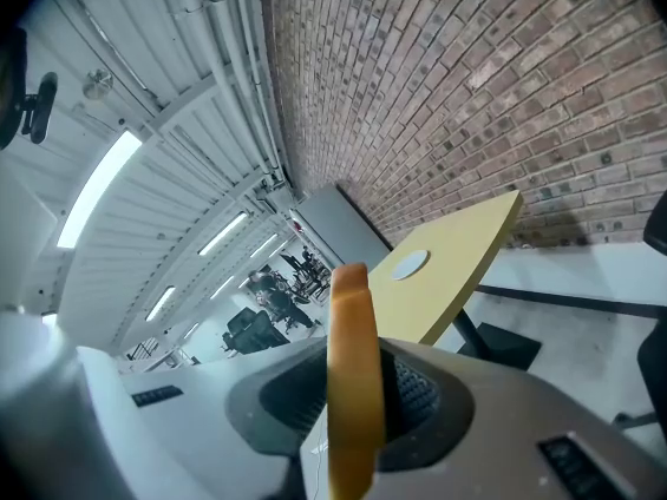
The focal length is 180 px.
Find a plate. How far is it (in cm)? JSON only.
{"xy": [409, 265], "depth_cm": 60.8}
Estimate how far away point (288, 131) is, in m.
1.914
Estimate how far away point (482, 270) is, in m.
0.354
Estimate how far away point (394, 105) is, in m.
0.714
